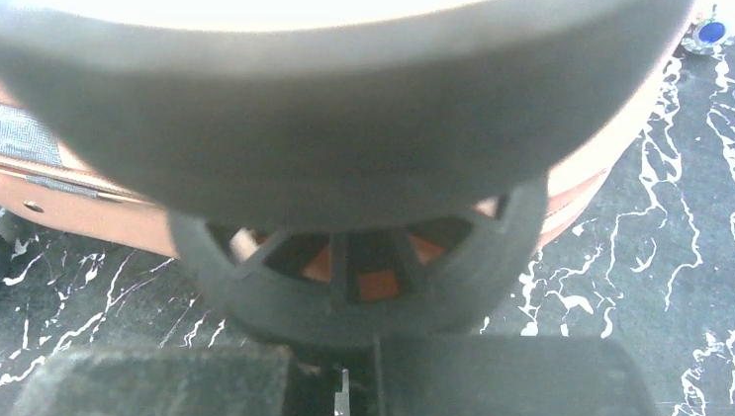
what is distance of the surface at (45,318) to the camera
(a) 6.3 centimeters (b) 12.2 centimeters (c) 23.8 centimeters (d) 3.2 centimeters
c
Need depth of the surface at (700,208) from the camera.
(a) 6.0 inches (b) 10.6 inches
b
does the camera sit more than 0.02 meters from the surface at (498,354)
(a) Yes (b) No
a
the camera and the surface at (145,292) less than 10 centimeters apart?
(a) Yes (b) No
b
